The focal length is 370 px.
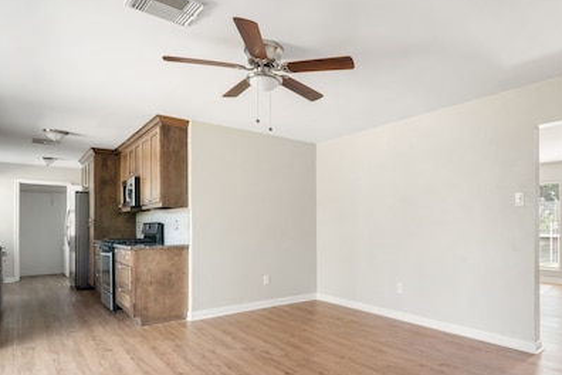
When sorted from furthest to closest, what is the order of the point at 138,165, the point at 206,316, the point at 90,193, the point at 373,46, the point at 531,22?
the point at 90,193 → the point at 138,165 → the point at 206,316 → the point at 373,46 → the point at 531,22

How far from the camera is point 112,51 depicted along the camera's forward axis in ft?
10.2

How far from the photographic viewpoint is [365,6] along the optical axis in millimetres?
2281

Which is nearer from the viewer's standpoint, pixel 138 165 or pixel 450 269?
pixel 450 269

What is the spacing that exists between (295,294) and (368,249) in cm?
141

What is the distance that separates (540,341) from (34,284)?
347 inches

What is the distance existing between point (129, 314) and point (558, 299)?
6.33 m

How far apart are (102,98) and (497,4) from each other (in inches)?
148

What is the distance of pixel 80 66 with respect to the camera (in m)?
3.44

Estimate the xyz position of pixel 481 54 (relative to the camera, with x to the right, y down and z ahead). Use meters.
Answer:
(1.57, -1.02, 2.73)

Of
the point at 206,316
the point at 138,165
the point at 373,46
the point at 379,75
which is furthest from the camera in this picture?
the point at 138,165

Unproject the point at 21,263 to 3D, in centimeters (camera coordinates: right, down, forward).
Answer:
(-578, 182, 934)

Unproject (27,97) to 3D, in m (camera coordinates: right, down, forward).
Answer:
(-2.51, -0.87, 4.34)

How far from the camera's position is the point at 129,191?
5938 millimetres

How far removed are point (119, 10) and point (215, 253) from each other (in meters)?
3.09

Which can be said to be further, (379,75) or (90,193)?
(90,193)

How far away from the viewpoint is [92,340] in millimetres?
4068

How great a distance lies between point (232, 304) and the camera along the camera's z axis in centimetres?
497

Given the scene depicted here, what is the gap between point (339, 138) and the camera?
18.3ft

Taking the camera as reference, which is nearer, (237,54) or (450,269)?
(237,54)

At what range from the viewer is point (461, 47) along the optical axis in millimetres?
2654

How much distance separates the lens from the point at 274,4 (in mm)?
2354

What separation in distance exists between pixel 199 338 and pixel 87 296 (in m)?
3.63
